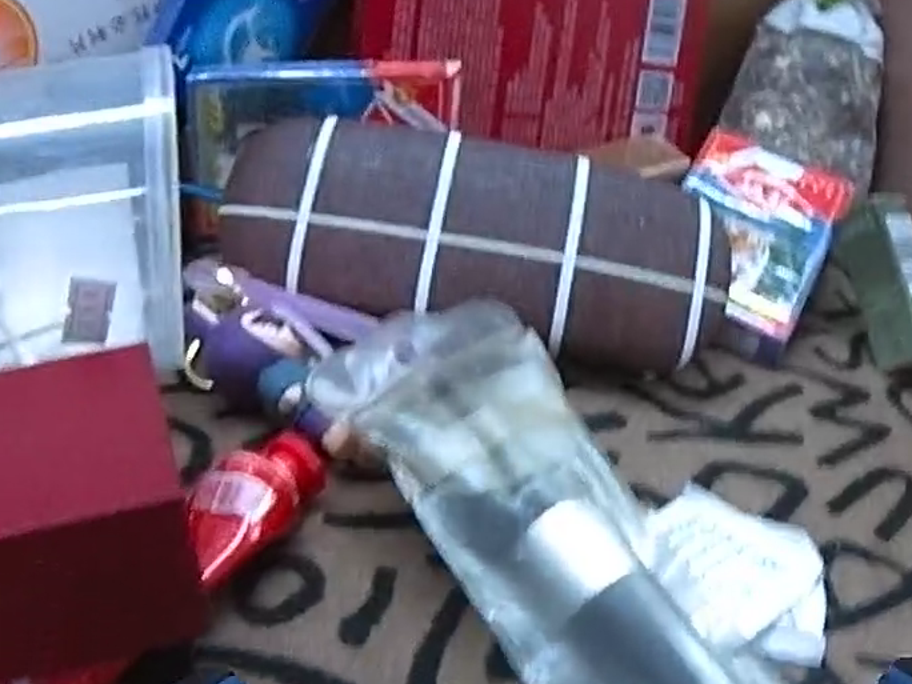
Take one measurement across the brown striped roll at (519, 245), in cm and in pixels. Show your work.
Real size ≈ 16.0 cm
Edges: (227, 177), (729, 295)
Apparent size = √((729 - 227)² + (295 - 177)²) = 516 px
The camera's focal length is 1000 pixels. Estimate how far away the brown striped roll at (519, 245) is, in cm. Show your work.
Distance from the camera = focal length × real size / apparent size = 1000 × 16.0 / 516 = 31.0 cm
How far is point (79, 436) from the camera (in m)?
0.188
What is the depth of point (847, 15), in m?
0.396
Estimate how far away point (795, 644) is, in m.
0.231
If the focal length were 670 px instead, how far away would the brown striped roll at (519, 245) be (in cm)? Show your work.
Distance from the camera = focal length × real size / apparent size = 670 × 16.0 / 516 = 20.8 cm
